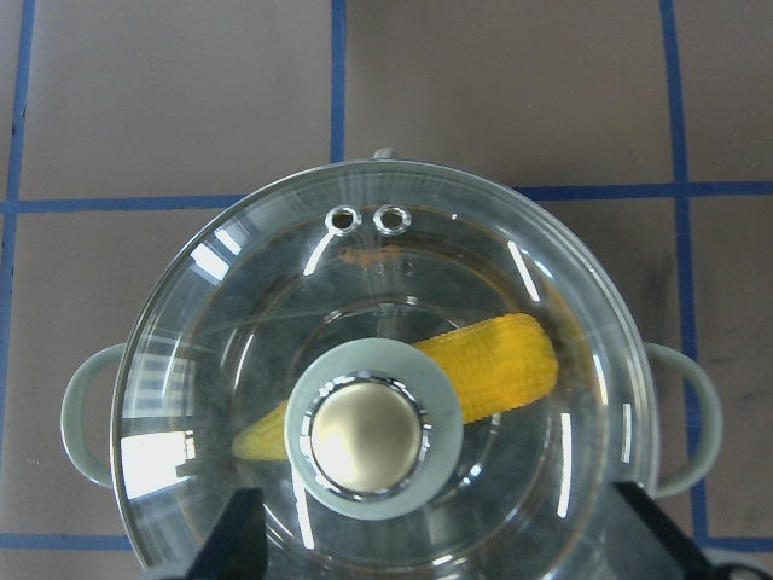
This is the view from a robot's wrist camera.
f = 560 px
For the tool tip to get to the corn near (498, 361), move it 4.3cm right, 1.0cm up and 12.6cm forward.
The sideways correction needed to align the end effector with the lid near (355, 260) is 3.1cm left.
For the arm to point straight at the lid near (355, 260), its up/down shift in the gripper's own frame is 6.1cm up.
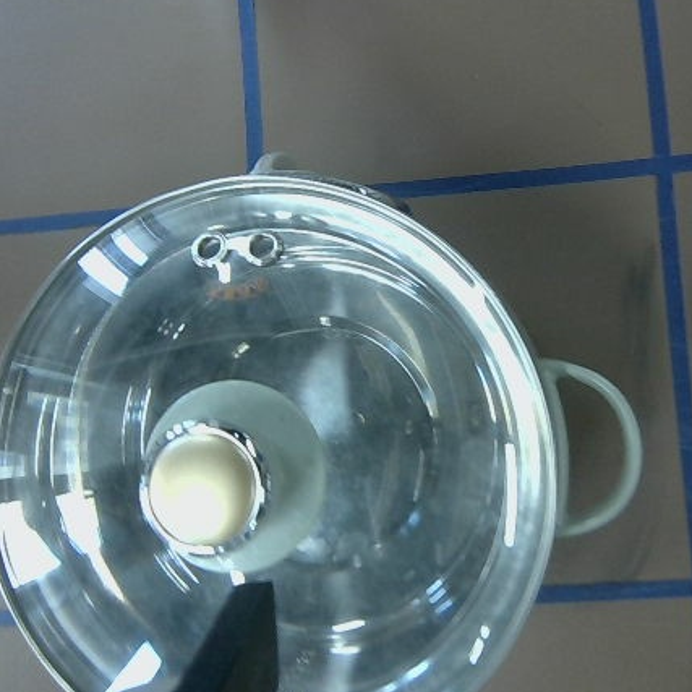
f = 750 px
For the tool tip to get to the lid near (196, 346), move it 13.7cm left, 2.2cm up and 22.3cm forward.
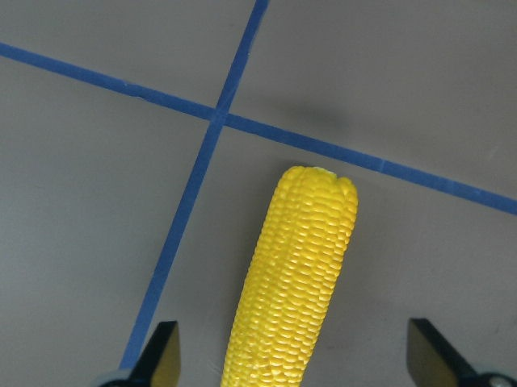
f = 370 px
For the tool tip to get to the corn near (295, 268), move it 0.6cm right, 1.4cm up and 4.1cm forward.
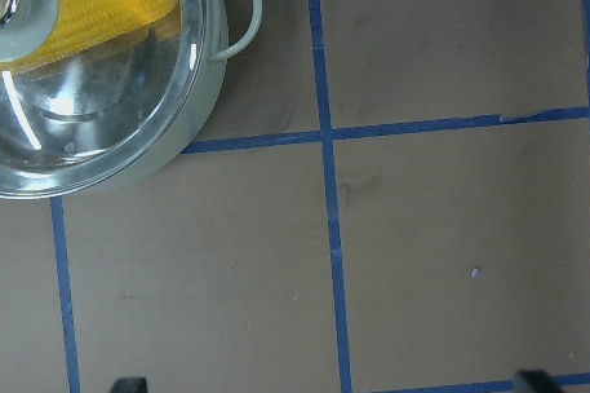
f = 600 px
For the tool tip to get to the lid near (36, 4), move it 15.8cm left, 13.5cm up and 20.8cm forward.
